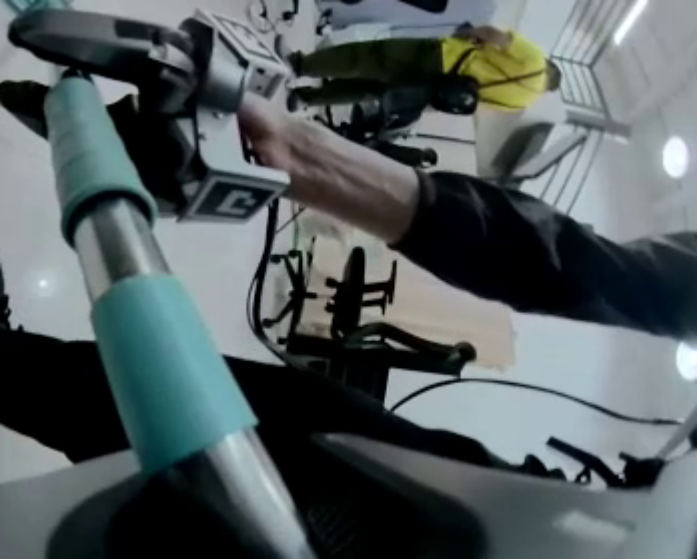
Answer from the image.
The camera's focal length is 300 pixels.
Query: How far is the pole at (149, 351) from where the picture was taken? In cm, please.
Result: 7.3 centimetres
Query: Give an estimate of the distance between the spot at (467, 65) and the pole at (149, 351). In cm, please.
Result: 188.6 centimetres
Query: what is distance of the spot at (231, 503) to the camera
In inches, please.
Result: 2.6 inches
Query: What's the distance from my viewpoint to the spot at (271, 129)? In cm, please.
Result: 20.5 centimetres
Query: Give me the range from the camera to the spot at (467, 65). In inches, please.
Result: 56.1 inches
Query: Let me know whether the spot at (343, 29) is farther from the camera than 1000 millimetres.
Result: yes
